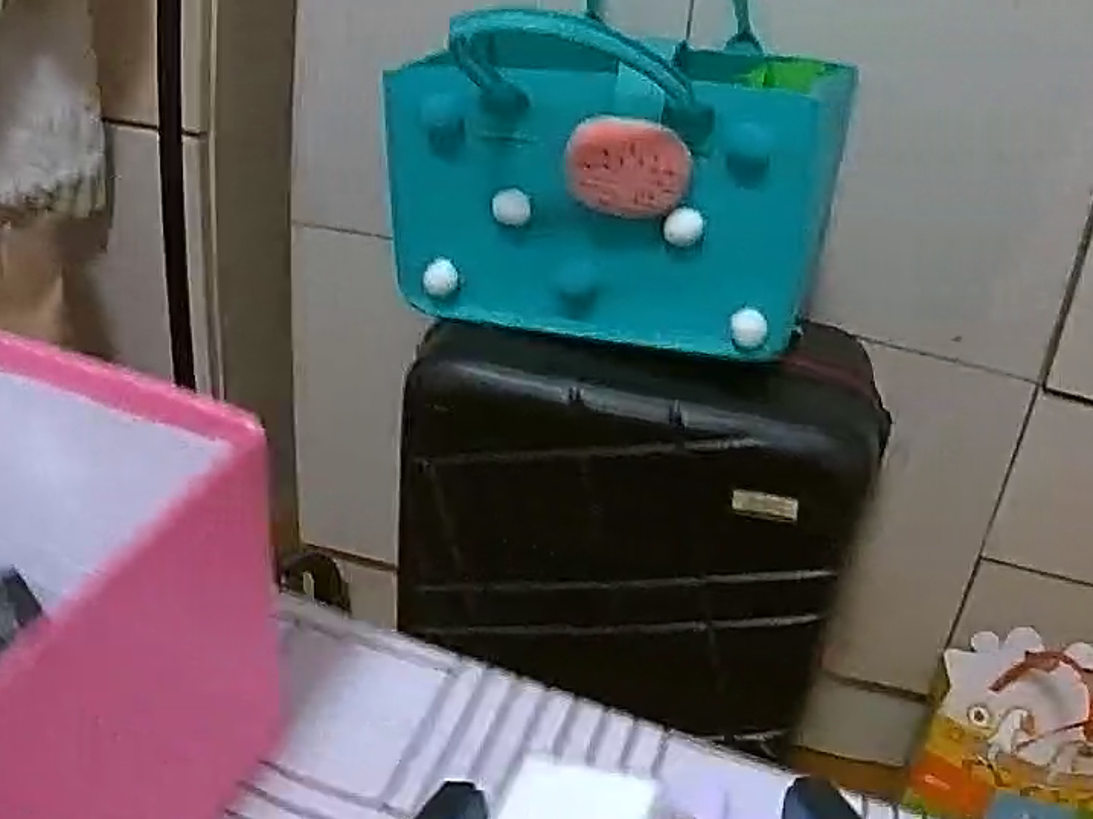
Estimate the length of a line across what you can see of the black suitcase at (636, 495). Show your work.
True size ≈ 35.4 cm
Endpoints: (401, 423), (853, 561)
Size in pixels = √((853 - 401)² + (561 - 423)²) = 473 px
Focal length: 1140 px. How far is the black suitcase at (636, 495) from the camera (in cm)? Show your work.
Distance from the camera = focal length × true size / size in pixels = 1140 × 35.4 / 473 = 85.3 cm
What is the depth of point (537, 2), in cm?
86.1
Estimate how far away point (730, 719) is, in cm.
94.3
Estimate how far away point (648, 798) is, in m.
0.303
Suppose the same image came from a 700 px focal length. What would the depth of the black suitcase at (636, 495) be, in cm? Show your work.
Distance from the camera = focal length × true size / size in pixels = 700 × 35.4 / 473 = 52.4 cm
